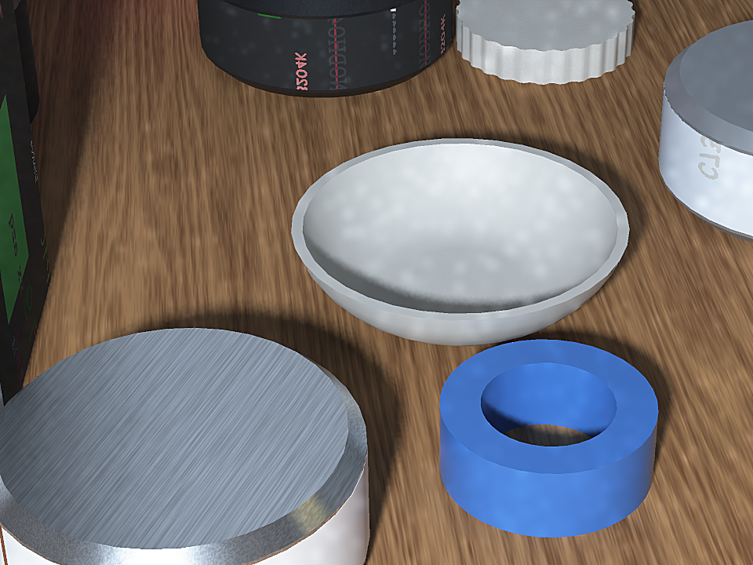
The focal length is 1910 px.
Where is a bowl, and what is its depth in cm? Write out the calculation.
Location: (460, 238)
Opposite edges: (293, 242), (627, 242)
Apparent span = 627 - 293 = 334 px
True span: about 8.7 cm
Distance = focal length * true span / apparent span = 1910 * 8.7 / 334 = 49.8 cm
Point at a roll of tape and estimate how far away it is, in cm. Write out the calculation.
Location: (547, 475)
Opposite edges: (439, 438), (656, 438)
Apparent span = 656 - 439 = 217 px
True span: about 5.0 cm
Distance = focal length * true span / apparent span = 1910 * 5.0 / 217 = 44.0 cm
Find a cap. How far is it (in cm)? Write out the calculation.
Location: (545, 38)
Opposite edges: (456, 42), (632, 42)
Apparent span = 632 - 456 = 176 px
True span: about 5.8 cm
Distance = focal length * true span / apparent span = 1910 * 5.8 / 176 = 62.9 cm
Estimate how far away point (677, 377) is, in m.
0.488
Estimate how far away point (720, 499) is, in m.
0.449
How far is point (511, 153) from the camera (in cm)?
53.9
